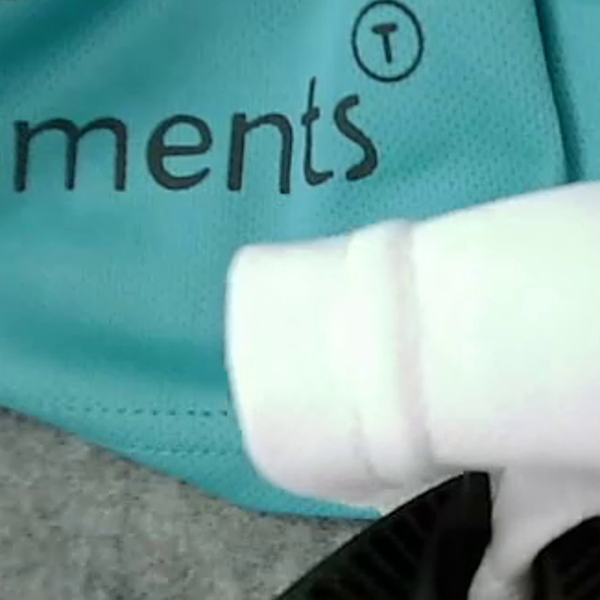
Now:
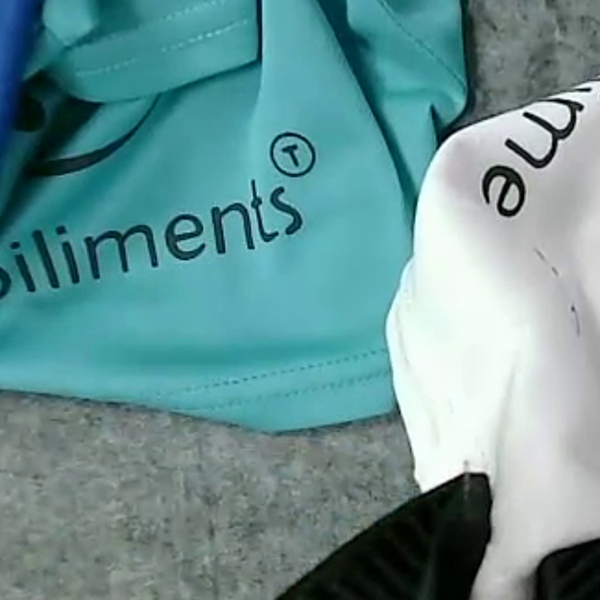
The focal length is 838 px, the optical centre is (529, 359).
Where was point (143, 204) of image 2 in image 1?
[122, 82]
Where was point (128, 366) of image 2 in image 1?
[33, 347]
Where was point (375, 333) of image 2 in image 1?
hidden
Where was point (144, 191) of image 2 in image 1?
[130, 61]
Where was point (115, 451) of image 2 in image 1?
out of view
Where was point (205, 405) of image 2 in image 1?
[148, 441]
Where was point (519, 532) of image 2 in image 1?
moved
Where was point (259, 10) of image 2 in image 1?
out of view
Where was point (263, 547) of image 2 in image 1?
out of view
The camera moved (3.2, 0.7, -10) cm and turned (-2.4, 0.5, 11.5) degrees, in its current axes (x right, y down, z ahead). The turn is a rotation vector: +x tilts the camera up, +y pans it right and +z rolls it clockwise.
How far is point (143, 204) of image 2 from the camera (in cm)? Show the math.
In image 1: (122, 82)
Lens distortion: small
With the camera's turn undone = (122, 82) rotated by (2.4, -0.5, -11.5) degrees = (56, 131)
Parallax in x = 56 − 143 = -87 px
Pixels from centre = 56 − 529 = -473 px
Depth = (focal length × move right − pixels from centre × move ahead) ÷ parallax = (838 × 3.2 − (-473) × (-10)) ÷ (-87) = (2681.6 − 4730) ÷ (-87) = -2048.4 ÷ (-87) = 23.5 cm
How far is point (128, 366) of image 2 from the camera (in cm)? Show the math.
In image 1: (33, 347)
Lens distortion: small
With the camera's turn undone = (33, 347) rotated by (2.4, -0.5, -11.5) degrees = (28, 412)
Parallax in x = 28 − 128 = -100 px
Pixels from centre = 28 − 529 = -501 px
Depth = (focal length × move right − pixels from centre × move ahead) ÷ parallax = (838 × 3.2 − (-501) × (-10)) ÷ (-100) = (2681.6 − 5010) ÷ (-100) = -2328.4 ÷ (-100) = 23.3 cm
